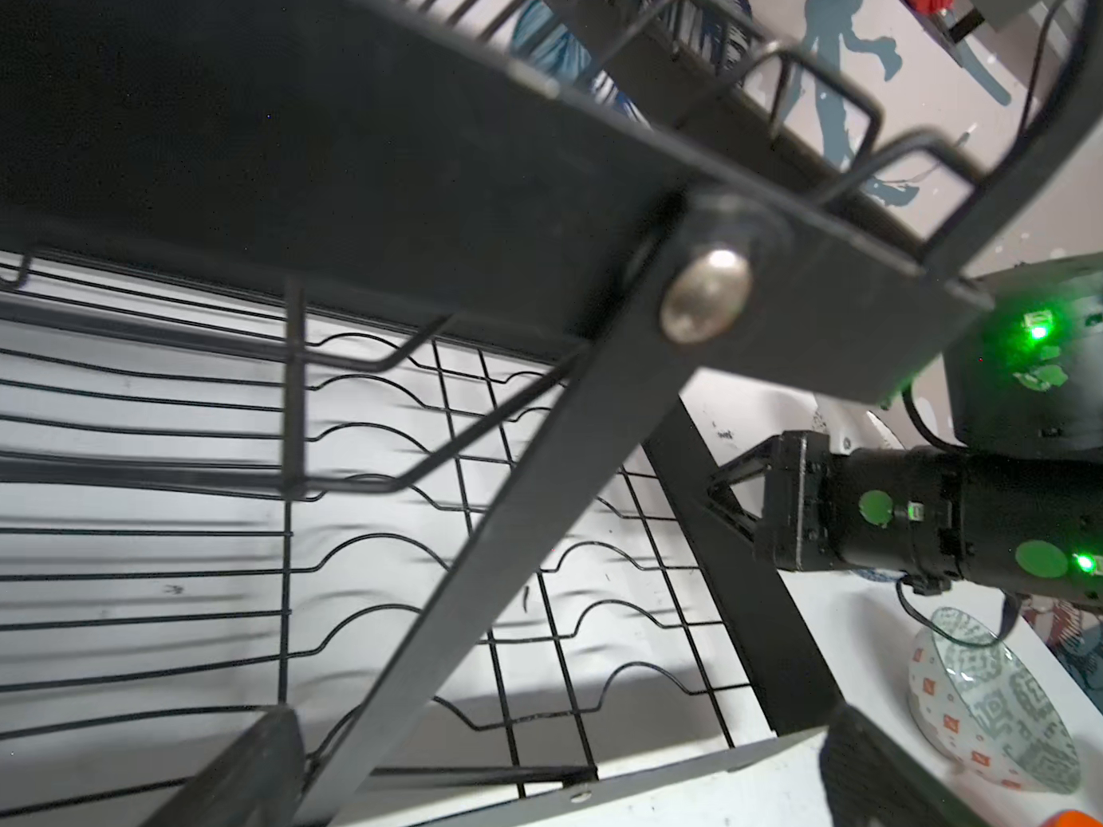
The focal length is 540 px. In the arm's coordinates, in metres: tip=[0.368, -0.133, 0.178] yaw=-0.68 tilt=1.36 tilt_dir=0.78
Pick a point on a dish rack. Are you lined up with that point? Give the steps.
Dish rack: at (436, 269)
Spot straight below the gripper: below the picture
Error right in the picture ≈ -0.044 m
Error up in the picture ≈ 0.012 m
Picture right, in the arm's axes = (cos(yaw), sin(yaw)) = (cos(-0.68), sin(-0.68)) = (0.778, -0.629)
Picture up, in the arm's axes = (-sin(yaw), cos(yaw)) = (0.629, 0.778)
Move = error right × picture right + error up × picture up = -0.044 × (0.778, -0.629) + 0.012 × (0.629, 0.778) = (-0.027, 0.037) m
Goal = tip + move = (0.368, -0.133) + (-0.027, 0.037) = (0.341, -0.096) m
Distance to move = √((-0.027)² + 0.037²) = 0.046 m
Lined up (within 0.02 m)? 0.046 ≥ 0.02, so no
